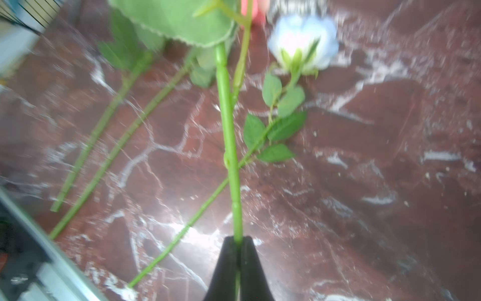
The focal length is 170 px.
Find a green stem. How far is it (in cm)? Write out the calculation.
Pixel: (146, 60)
Edges: (50, 209), (149, 51)
Apparent size = √((149 - 50)² + (209 - 51)²) = 186 px
True size ≈ 29.6 cm
Depth = focal length · true size / apparent size = 170 · 29.6 / 186 = 27.1 cm
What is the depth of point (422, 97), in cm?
21.8
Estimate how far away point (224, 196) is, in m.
0.236
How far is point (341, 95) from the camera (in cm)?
23.6
